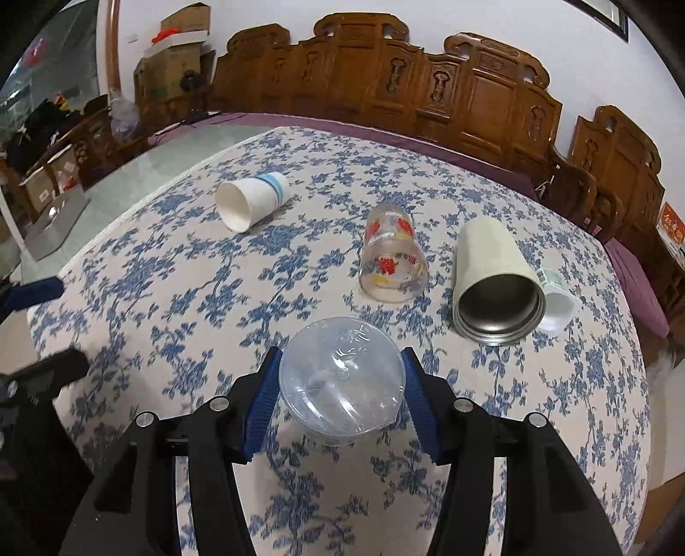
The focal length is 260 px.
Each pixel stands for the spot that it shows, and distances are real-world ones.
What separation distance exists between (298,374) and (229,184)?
0.896ft

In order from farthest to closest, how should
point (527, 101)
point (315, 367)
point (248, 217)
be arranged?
point (527, 101), point (248, 217), point (315, 367)

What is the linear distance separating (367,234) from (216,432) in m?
0.240

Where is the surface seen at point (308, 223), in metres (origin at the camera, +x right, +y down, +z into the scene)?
(-0.044, -0.087, 0.343)

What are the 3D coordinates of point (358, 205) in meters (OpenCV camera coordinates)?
(0.025, -0.122, 0.377)

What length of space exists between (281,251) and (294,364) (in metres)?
0.219

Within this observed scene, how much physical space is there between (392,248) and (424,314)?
0.252ft

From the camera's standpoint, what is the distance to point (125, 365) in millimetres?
185

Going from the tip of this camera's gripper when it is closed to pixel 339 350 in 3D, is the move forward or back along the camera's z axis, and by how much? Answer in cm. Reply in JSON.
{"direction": "back", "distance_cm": 2.2}

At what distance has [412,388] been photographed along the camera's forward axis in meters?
0.095

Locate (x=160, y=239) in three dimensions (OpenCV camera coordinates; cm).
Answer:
(-25.5, -6.9, 30.4)

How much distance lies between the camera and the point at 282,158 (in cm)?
49.2

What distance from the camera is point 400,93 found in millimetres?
992

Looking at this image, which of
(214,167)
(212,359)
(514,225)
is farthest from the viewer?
(214,167)

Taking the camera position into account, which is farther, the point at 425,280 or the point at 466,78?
the point at 466,78

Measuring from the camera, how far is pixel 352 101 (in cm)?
110.3

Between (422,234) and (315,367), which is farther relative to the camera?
(422,234)

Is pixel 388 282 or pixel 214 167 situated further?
pixel 214 167

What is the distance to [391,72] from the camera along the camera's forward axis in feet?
3.107

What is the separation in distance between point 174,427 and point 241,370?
0.147 m

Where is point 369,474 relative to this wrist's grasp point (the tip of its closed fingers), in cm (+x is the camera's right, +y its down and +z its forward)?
(1.9, 9.9, 2.7)

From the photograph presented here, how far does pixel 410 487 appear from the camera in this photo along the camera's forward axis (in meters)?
0.149

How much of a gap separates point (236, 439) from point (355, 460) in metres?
0.136

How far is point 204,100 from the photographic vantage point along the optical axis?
53.08 inches

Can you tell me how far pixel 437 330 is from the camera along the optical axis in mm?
244

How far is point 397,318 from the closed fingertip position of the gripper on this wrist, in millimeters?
134

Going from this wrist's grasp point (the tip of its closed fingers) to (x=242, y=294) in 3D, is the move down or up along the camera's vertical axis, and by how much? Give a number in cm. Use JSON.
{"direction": "up", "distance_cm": 3.1}
